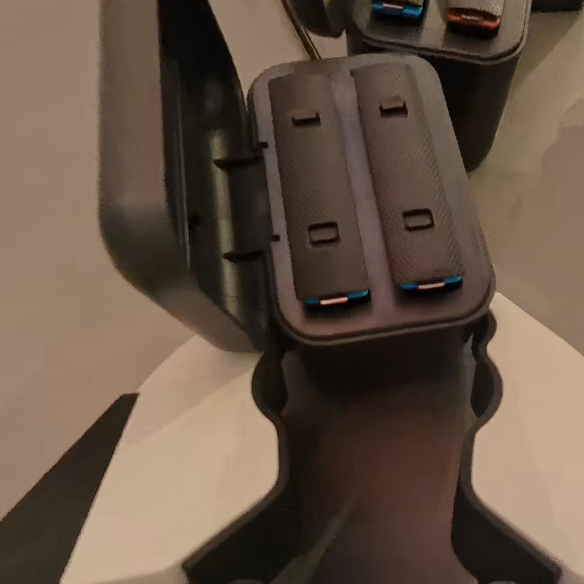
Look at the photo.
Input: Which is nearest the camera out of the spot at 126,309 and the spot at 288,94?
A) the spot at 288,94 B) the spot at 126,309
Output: A) the spot at 288,94
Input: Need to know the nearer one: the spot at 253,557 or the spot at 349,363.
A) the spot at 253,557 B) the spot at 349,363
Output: A) the spot at 253,557
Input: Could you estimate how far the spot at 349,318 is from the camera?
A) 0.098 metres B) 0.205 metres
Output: A) 0.098 metres
